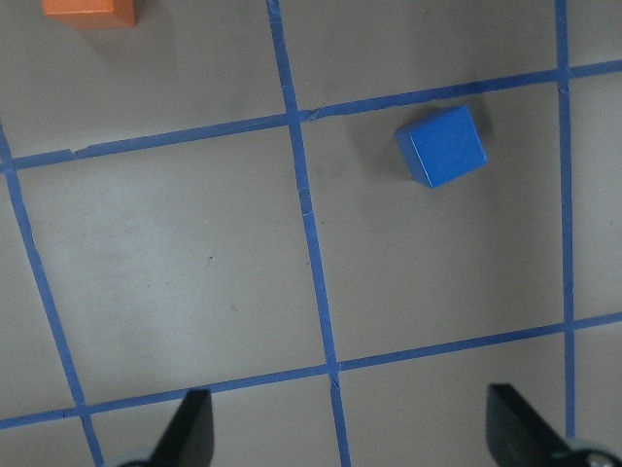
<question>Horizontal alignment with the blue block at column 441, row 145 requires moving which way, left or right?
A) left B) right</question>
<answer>B)</answer>
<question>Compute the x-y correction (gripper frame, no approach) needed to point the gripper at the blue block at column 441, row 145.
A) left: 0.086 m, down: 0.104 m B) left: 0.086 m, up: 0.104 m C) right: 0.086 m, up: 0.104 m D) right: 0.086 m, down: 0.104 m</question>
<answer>C)</answer>
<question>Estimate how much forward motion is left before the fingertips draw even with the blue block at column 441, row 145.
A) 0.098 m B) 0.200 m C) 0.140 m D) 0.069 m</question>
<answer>B)</answer>
